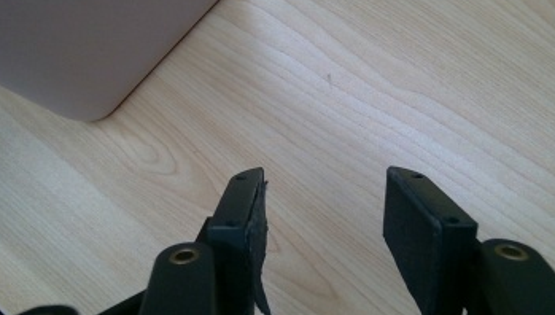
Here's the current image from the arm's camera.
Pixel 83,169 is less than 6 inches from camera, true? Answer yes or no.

No

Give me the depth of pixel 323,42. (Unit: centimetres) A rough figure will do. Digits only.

22

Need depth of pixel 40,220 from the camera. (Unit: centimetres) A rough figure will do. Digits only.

21

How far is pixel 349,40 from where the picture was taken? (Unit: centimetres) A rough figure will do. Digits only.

22

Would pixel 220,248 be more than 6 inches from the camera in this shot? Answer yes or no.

No

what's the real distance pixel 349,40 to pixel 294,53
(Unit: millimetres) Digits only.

35

